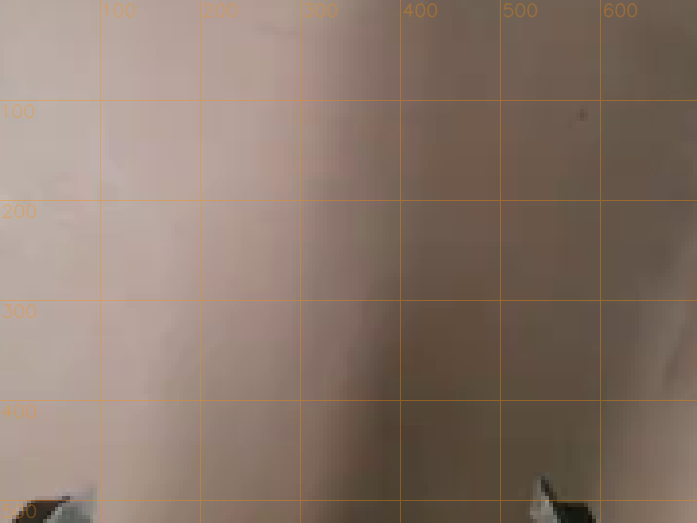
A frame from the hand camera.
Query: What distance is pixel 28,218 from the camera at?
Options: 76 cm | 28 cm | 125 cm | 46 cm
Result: 46 cm
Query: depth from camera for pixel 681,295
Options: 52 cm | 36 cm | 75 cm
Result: 52 cm
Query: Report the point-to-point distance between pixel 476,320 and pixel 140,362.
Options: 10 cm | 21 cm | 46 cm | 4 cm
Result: 21 cm
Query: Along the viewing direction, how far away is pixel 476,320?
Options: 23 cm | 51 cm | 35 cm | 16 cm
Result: 51 cm
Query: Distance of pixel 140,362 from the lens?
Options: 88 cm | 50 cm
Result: 50 cm
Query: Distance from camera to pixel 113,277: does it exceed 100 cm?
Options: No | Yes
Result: No
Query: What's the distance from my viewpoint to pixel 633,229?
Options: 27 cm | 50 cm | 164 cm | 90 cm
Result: 50 cm
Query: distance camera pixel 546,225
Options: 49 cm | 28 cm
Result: 49 cm
